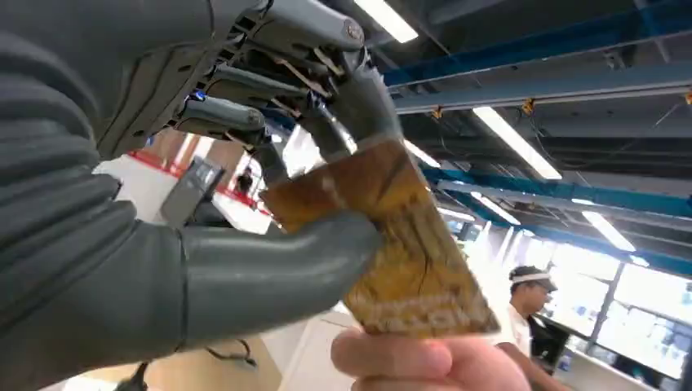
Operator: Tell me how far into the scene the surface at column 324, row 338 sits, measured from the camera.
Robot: About 39.1 cm from the camera.
